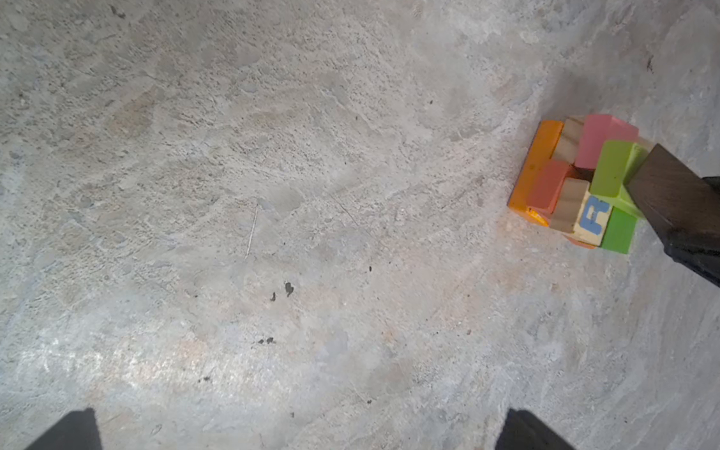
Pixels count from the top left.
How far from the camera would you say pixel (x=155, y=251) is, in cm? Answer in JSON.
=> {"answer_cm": 17.1}
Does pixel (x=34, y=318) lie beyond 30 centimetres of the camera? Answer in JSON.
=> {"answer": false}
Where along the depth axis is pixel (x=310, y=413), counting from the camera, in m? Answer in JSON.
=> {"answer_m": 0.240}
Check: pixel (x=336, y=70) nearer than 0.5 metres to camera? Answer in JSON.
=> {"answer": true}
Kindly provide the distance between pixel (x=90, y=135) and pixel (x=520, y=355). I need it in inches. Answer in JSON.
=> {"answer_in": 12.4}
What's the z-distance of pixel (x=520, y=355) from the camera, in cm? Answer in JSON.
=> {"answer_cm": 34.4}
